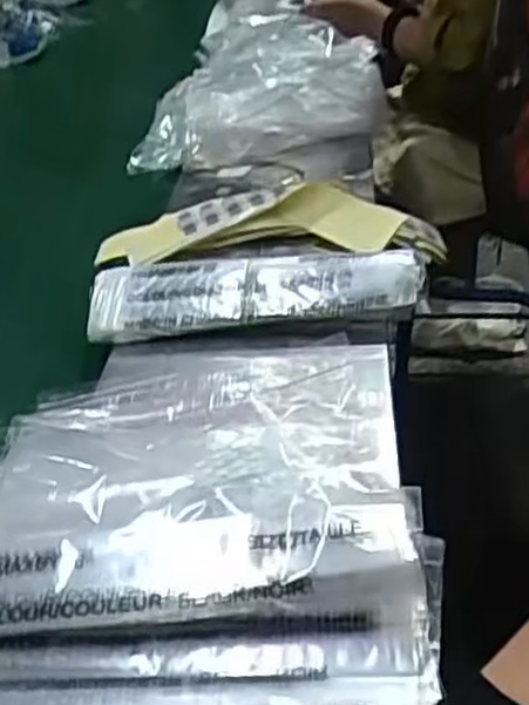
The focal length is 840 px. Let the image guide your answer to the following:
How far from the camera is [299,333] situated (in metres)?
0.718

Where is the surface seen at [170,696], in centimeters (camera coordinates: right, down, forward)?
(-4.8, 17.6, 41.6)

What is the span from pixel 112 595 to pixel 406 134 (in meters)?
1.106

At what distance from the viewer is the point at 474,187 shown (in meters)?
1.373

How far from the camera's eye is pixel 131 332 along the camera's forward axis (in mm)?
735

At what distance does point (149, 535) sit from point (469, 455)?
1.449 meters

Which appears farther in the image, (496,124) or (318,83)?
(318,83)

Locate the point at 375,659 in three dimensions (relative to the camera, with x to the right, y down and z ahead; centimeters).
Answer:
(5.7, 15.7, 42.1)

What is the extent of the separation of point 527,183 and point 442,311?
3.211ft

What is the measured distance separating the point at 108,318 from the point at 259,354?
0.455ft

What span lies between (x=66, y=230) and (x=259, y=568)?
0.901 metres

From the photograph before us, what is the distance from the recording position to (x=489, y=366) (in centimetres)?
196.5

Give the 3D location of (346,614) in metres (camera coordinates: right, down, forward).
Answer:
(0.044, 0.139, 0.439)

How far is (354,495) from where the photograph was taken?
46.4cm

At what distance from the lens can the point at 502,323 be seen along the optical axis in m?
1.906

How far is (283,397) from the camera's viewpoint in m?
0.604

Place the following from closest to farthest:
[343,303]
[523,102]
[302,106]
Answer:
1. [343,303]
2. [523,102]
3. [302,106]

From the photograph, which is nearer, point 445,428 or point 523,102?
point 523,102

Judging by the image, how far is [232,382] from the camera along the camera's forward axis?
65.2cm

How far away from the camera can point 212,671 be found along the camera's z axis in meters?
0.430

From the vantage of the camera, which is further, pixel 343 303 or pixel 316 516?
pixel 343 303

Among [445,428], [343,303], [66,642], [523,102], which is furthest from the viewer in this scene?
[445,428]

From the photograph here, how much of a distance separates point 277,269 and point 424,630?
383 mm
